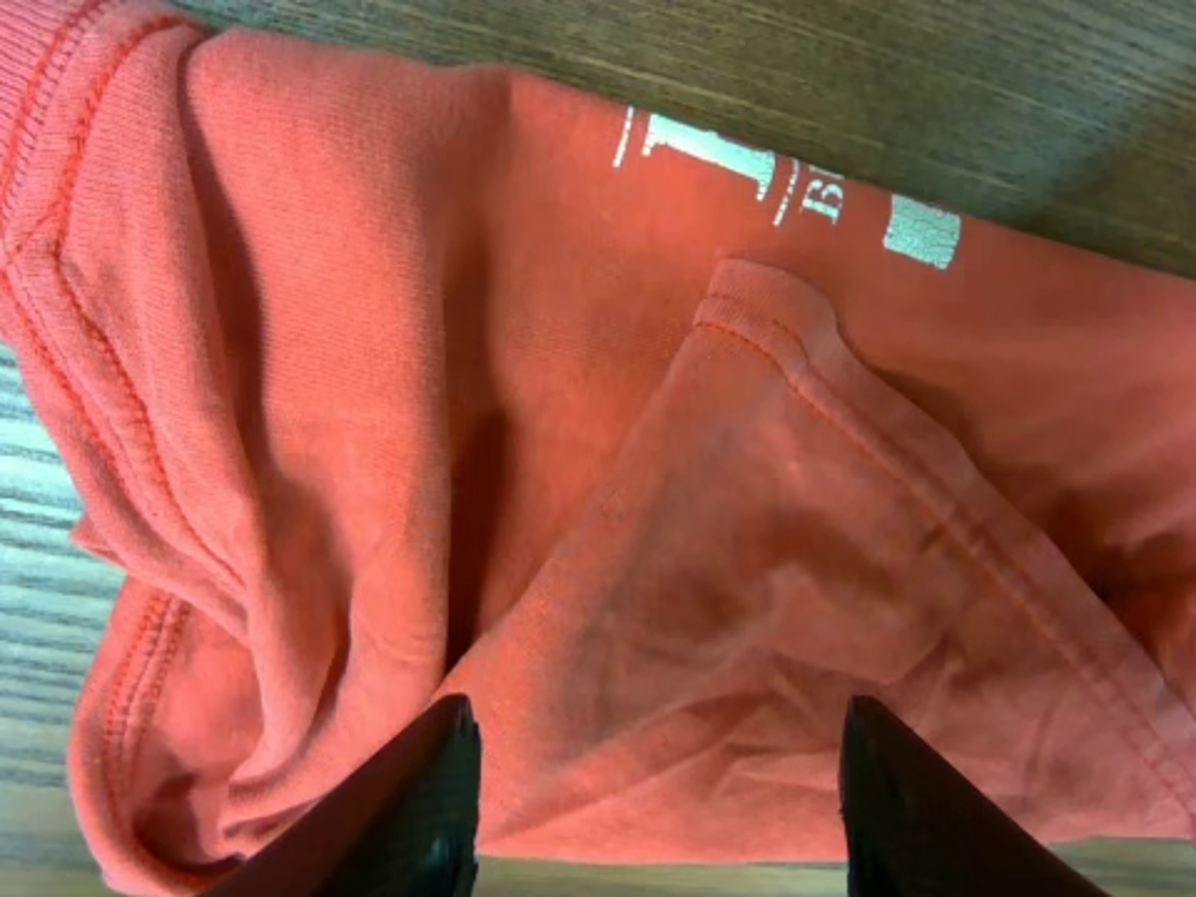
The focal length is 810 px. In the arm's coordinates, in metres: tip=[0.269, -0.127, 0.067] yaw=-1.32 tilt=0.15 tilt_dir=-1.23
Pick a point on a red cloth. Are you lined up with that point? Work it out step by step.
Red cloth: pixel (579, 422)
Spot straight below the gripper: (615, 508)
Error right in the image ≈ -0.005 m
Error up in the image ≈ 0.012 m
Image right, in the arm's axes = (cos(yaw), sin(yaw)) = (cos(-1.32), sin(-1.32)) = (0.248, -0.969)
Image up, in the arm's axes = (-sin(yaw), cos(yaw)) = (0.969, 0.248)
Move = error right · image right + error up · image up = -0.005 · (0.248, -0.969) + 0.012 · (0.969, 0.248) = (0.010, 0.008) m
Goal = tip + move = (0.269, -0.127) + (0.010, 0.008) = (0.279, -0.119) m
Length of the move = √(0.010² + 0.008²) = 0.013 m
Lined up (within 0.02 m)? 0.013 < 0.02, so yes
